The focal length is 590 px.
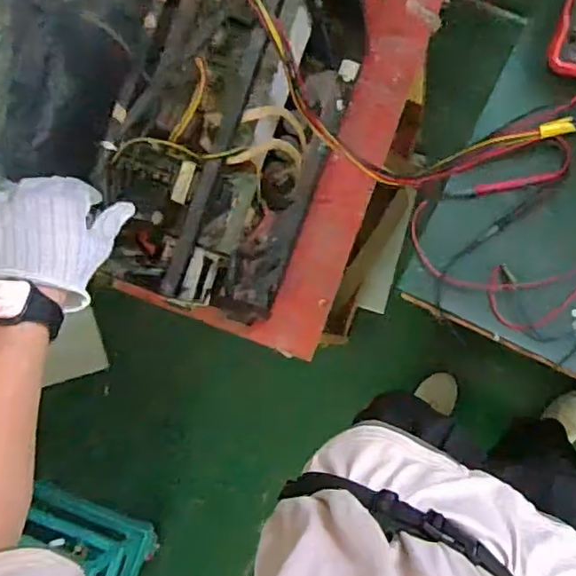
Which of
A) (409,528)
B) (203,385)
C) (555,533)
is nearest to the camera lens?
(409,528)

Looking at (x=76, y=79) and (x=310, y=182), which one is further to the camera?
(x=310, y=182)

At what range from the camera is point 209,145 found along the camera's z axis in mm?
663

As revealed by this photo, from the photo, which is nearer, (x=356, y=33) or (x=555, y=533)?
(x=555, y=533)

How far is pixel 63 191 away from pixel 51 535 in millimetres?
1063

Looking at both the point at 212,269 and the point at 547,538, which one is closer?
the point at 547,538

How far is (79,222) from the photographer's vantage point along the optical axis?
1.901ft

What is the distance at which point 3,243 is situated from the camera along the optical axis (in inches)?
22.37

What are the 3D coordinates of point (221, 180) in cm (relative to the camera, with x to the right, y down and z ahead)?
(-6.7, -11.2, 67.1)

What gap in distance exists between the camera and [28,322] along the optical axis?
0.51m

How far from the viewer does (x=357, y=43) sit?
90.6 cm

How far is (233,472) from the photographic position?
158.4 cm

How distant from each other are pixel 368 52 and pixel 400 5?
79 millimetres

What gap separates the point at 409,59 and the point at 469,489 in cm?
68.5

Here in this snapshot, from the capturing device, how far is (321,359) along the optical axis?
65.82 inches

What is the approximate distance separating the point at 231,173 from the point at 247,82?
0.320 ft

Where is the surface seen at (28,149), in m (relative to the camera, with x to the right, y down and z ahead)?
(-0.266, -0.139, 0.685)

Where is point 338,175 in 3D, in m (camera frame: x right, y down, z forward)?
(0.083, -0.166, 0.913)

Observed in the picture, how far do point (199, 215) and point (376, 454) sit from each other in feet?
1.03

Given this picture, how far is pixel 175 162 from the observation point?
0.71 m

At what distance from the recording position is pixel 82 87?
740mm

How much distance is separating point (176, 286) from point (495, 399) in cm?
113.7

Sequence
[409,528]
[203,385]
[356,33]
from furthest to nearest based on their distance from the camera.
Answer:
[203,385] > [356,33] > [409,528]
